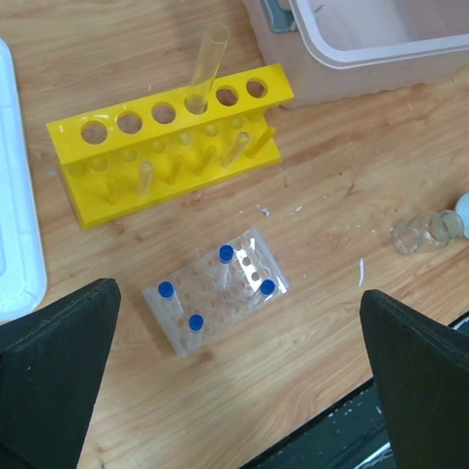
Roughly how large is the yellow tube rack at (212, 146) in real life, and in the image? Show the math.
Real span ~ 22.8 cm
Opposite edges: (63, 177), (263, 115)
Apparent span = sqrt((263 - 63)**2 + (177 - 115)**2) = 209 px
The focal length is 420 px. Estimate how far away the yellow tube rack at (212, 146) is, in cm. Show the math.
Distance = focal length * real span / apparent span = 420 * 22.8 / 209 = 45.8 cm
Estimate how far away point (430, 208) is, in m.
0.547
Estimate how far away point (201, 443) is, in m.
0.423
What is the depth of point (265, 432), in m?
0.441
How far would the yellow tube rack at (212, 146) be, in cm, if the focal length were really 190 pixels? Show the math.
Distance = focal length * real span / apparent span = 190 * 22.8 / 209 = 20.7 cm
